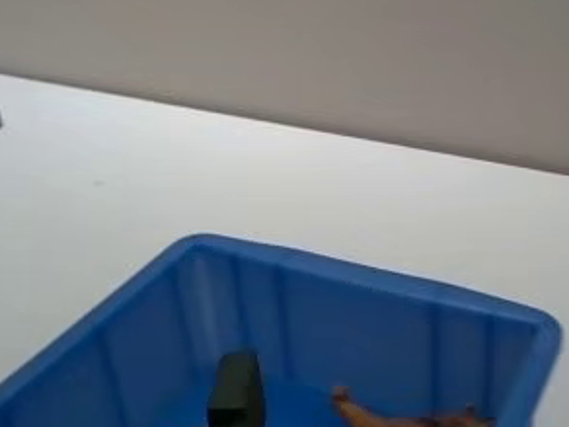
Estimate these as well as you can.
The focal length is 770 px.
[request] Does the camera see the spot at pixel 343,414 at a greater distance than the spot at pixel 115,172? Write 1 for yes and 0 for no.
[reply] 0
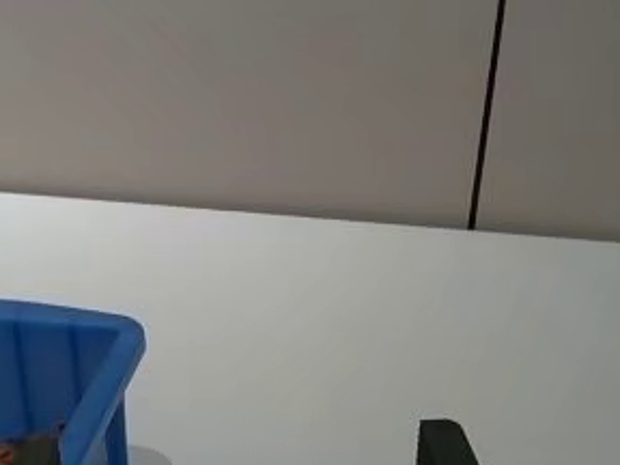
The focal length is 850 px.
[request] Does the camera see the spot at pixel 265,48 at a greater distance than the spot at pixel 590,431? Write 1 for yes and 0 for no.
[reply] 1
